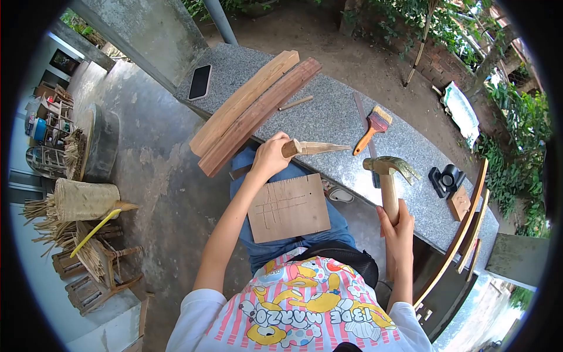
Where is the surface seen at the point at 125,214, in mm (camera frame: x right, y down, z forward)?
(-1461, 329, 1135)

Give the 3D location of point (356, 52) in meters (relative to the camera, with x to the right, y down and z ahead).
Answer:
(0.816, -1.423, 1.535)

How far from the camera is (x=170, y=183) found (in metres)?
1.14

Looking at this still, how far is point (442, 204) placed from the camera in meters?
0.43

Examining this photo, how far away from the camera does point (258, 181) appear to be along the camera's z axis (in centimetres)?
38.6

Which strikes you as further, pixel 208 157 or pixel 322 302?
pixel 208 157

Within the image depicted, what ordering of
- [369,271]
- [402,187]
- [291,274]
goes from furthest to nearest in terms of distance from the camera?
[402,187] → [369,271] → [291,274]

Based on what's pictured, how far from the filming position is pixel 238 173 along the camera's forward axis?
505 millimetres

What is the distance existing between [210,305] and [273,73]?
1.941 feet

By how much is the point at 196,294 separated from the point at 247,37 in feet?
7.88

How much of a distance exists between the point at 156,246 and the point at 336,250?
1.41 m

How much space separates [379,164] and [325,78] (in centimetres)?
37.2

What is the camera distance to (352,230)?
3.433ft

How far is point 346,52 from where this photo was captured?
1.53 m

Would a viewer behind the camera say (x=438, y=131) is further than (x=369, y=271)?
Yes

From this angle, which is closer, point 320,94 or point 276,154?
point 276,154

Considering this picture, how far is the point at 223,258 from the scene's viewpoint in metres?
0.36

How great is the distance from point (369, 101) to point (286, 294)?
56.4cm

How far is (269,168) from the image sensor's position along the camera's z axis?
396 millimetres

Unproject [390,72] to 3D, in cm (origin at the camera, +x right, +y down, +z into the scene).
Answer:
(121.4, -121.2, 151.1)

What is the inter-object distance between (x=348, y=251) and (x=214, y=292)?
1.007ft

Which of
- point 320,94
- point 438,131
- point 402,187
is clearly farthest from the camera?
point 438,131

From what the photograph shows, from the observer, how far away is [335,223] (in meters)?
0.49
